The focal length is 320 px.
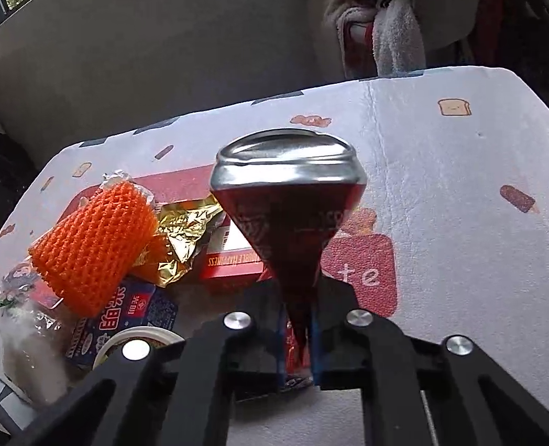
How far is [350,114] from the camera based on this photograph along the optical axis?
389 mm

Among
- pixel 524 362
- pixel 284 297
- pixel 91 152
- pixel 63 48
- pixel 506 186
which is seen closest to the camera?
pixel 284 297

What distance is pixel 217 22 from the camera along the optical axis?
101.1cm

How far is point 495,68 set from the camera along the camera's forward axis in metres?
0.363

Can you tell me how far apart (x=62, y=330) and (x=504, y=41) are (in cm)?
126.3

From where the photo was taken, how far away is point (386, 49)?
728 mm

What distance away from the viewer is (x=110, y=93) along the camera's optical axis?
1074 millimetres

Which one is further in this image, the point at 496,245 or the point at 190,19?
the point at 190,19

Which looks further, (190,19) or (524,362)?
(190,19)

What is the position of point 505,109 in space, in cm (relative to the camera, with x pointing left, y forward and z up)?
(-28.1, 30.0, 12.9)

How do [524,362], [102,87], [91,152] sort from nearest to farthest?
[524,362] < [91,152] < [102,87]

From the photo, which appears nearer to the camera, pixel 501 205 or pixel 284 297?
pixel 284 297

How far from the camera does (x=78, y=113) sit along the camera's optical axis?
107.1 cm

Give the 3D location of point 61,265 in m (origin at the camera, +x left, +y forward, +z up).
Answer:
(0.153, 0.194, -0.036)

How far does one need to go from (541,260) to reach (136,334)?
30.1 centimetres

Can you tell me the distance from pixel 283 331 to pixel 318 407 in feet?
0.446

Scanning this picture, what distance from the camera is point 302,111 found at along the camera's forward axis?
17.04 inches

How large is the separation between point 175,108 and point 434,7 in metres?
1.016

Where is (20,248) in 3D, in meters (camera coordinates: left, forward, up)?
(0.450, 0.440, -0.065)

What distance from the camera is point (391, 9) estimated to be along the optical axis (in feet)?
2.163

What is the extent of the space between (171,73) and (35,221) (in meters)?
0.845

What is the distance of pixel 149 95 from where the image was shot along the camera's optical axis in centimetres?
113.6

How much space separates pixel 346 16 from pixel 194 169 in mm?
785
